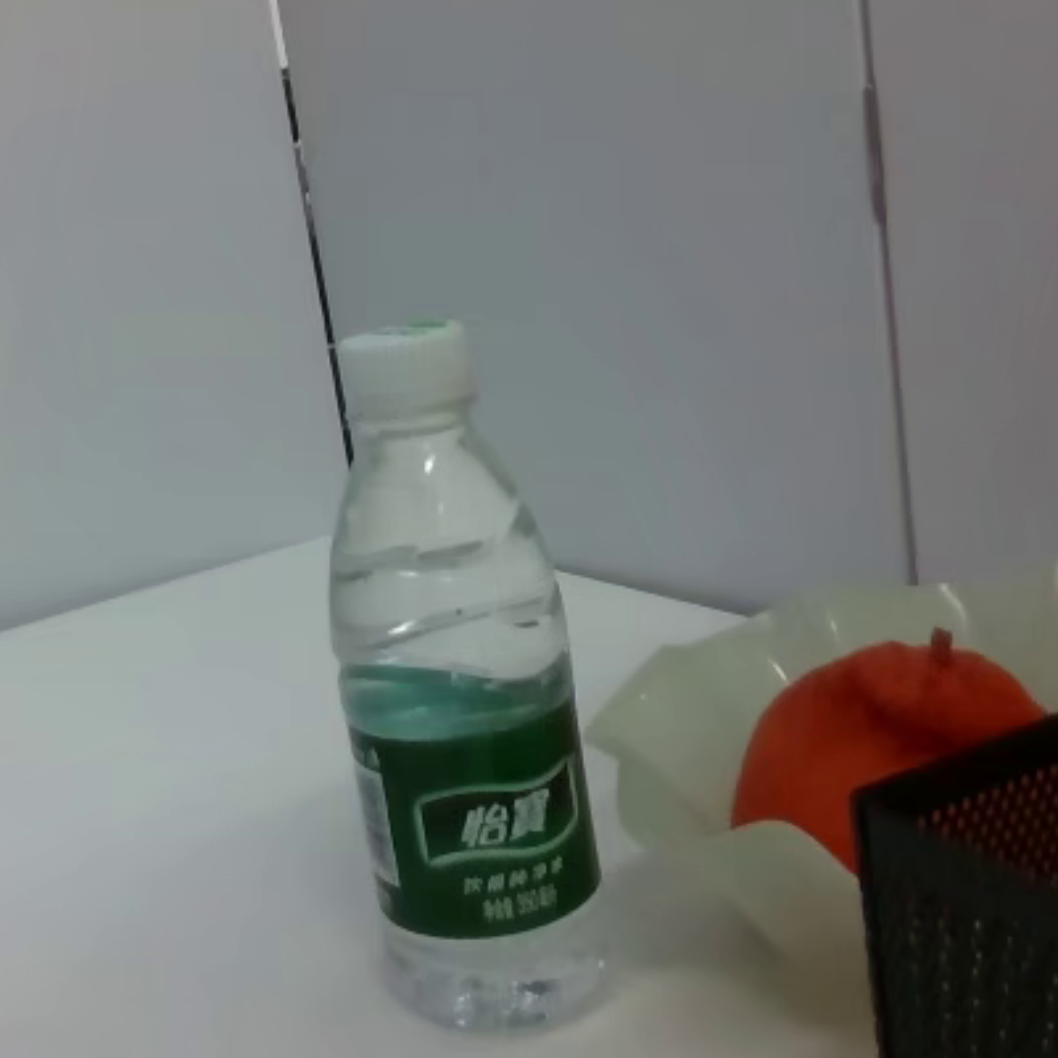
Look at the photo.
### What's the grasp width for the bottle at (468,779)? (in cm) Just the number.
6

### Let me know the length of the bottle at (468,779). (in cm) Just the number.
18

